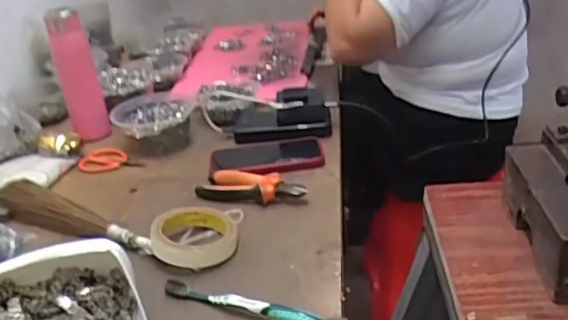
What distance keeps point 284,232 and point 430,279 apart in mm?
275

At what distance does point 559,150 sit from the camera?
0.679 metres

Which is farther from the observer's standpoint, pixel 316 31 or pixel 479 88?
pixel 316 31

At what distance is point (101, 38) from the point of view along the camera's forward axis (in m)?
1.392

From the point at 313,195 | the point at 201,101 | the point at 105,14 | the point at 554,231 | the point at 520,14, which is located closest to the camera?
the point at 554,231

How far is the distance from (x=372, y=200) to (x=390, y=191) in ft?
0.174

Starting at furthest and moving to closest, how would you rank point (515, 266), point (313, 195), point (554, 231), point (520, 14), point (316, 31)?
1. point (316, 31)
2. point (520, 14)
3. point (313, 195)
4. point (515, 266)
5. point (554, 231)

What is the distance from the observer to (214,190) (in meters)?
0.786

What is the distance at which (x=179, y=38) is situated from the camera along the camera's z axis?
4.276 ft

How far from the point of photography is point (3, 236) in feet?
2.295

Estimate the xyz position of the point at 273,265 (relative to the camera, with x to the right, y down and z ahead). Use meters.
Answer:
(-0.012, 0.116, 0.633)

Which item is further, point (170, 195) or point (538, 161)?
point (170, 195)

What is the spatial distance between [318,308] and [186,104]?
1.842 ft

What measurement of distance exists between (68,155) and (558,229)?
70.9cm

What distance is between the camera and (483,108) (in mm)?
1165

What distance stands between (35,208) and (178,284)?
281mm

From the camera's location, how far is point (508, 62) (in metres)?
1.136

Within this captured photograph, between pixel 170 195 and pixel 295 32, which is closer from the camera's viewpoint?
pixel 170 195

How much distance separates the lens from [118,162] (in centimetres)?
91.0

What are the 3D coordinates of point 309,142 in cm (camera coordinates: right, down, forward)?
(4.1, -2.7, 91.3)

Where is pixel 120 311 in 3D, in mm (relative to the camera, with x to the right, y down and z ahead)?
(-158, 146, 553)

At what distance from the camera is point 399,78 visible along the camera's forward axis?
1.220m

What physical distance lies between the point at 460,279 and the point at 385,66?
68.3cm
